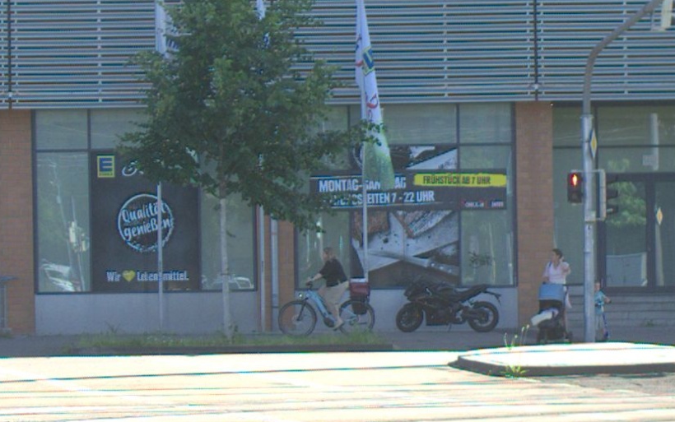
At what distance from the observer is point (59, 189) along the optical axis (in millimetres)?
58047

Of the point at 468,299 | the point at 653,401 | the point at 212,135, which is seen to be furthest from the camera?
the point at 468,299

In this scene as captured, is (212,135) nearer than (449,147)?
Yes

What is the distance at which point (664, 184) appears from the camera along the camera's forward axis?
199 ft

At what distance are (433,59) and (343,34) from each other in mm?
1899

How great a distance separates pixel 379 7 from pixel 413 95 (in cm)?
191

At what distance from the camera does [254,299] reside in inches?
2280

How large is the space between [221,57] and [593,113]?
13741 millimetres

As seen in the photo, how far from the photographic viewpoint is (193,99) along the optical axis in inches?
1882

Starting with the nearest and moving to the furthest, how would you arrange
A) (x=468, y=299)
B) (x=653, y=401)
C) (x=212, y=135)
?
(x=653, y=401)
(x=212, y=135)
(x=468, y=299)

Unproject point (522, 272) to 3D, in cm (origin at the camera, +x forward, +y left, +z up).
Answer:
(5829, -381, -126)

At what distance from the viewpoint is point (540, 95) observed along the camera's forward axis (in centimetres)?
5768

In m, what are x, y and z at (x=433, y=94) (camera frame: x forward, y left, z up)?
(57.63, -1.95, 2.36)

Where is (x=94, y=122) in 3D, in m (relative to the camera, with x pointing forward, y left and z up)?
(58.14, 5.02, 1.81)

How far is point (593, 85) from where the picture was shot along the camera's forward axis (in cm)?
5772

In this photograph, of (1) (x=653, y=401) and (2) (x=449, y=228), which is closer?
(1) (x=653, y=401)

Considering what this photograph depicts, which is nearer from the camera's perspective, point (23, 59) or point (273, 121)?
point (273, 121)

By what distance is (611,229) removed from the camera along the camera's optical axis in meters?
60.6

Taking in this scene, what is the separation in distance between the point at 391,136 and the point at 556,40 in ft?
27.8

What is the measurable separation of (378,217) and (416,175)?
291 cm

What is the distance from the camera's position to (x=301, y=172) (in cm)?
4984

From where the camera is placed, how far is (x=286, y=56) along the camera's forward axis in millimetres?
49091

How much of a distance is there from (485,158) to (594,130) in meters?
3.34
